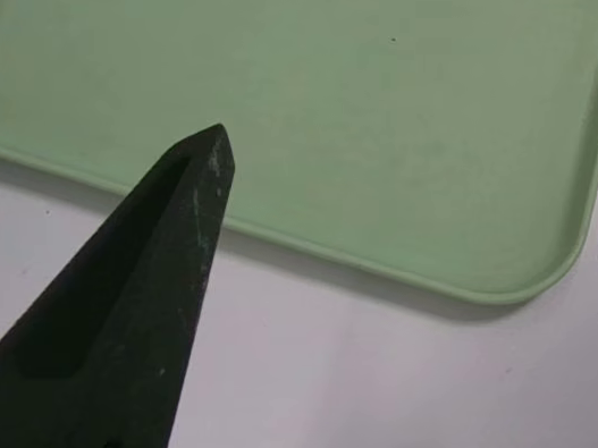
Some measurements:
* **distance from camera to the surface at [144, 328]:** 4 inches
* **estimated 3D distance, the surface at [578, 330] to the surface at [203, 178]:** 7 inches
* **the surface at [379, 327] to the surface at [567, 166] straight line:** 4 inches
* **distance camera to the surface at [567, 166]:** 10 inches
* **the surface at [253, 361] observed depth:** 10 inches
